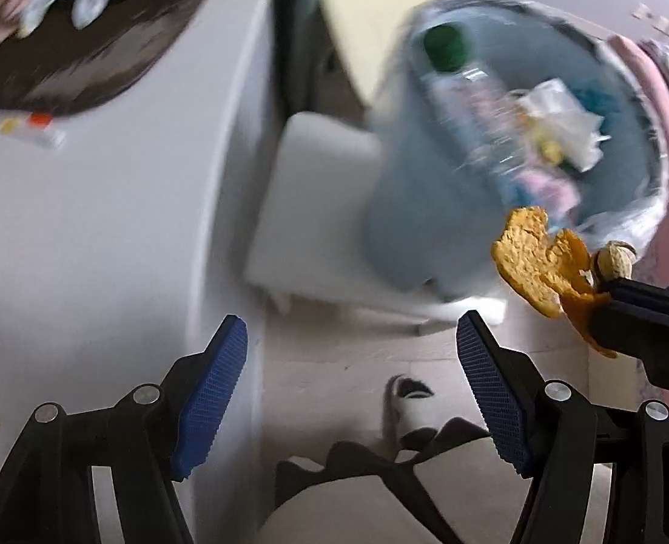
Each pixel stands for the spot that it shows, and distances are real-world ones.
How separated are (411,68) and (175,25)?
287 millimetres

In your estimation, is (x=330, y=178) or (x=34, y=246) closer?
(x=34, y=246)

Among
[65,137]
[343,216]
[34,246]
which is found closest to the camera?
[34,246]

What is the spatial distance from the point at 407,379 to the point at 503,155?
0.703 m

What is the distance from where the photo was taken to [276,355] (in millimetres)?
844

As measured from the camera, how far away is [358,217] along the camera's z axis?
20.96 inches

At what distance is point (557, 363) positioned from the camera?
0.872 metres

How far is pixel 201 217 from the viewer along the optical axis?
0.287 m

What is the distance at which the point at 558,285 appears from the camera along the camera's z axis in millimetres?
90

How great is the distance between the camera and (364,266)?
0.518 metres

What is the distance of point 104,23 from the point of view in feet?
0.972

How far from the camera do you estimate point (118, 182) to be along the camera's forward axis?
29.0 centimetres

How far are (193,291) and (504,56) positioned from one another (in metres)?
0.378

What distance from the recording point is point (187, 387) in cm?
8.5

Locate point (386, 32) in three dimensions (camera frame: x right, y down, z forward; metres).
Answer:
(0.088, -0.416, 0.552)

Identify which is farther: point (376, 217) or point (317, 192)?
point (317, 192)

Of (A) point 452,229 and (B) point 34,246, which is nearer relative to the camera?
(A) point 452,229

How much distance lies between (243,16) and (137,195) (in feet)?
0.836

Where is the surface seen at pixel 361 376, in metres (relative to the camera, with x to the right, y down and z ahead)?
(0.060, 0.244, 0.847)

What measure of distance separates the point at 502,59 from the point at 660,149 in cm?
19.4

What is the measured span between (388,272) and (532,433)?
17.31 inches

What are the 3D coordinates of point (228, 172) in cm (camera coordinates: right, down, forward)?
(-10.8, -9.8, 35.8)

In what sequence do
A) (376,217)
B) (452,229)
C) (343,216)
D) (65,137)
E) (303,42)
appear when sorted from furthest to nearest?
(303,42)
(343,216)
(376,217)
(65,137)
(452,229)
